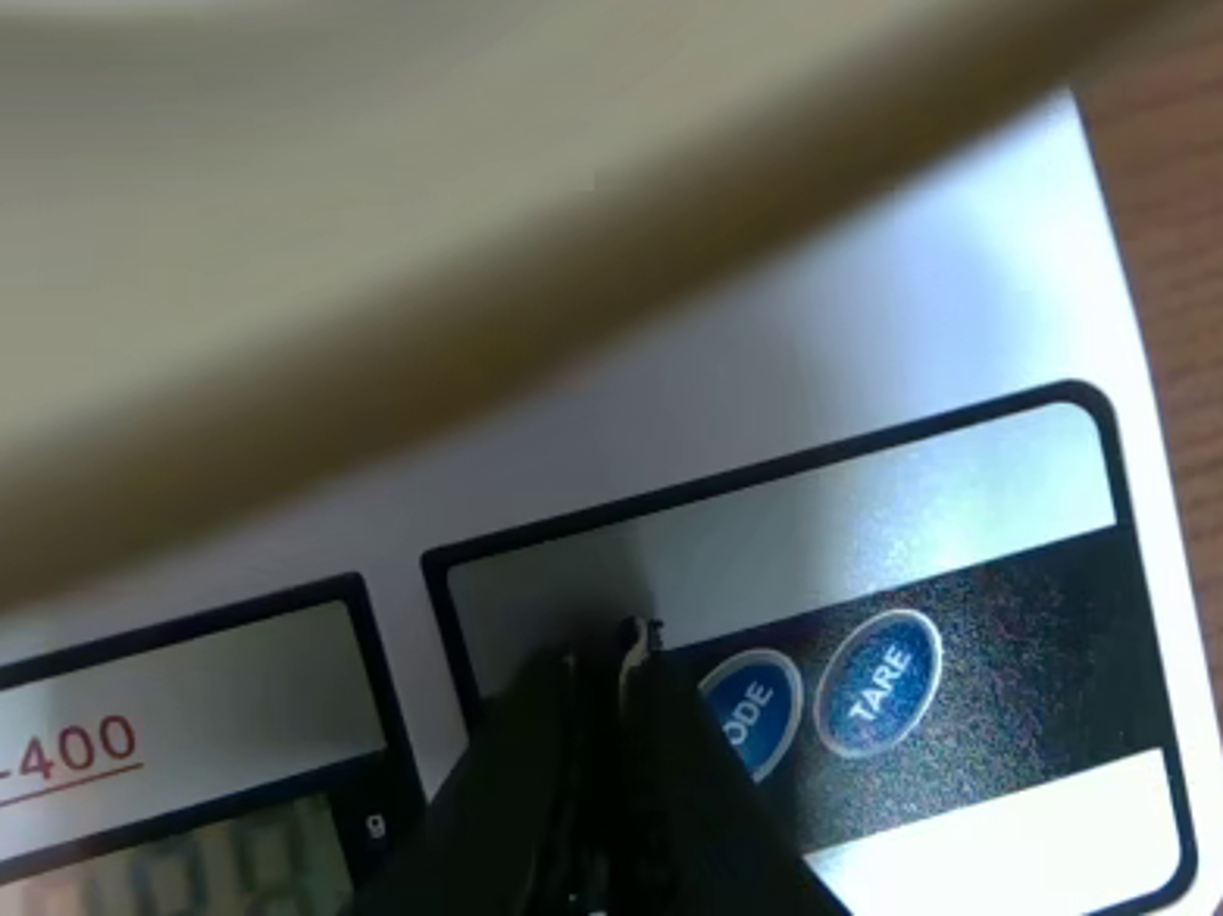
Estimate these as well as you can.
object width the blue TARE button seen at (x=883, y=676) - 1 centimetre
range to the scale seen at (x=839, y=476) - 10 centimetres
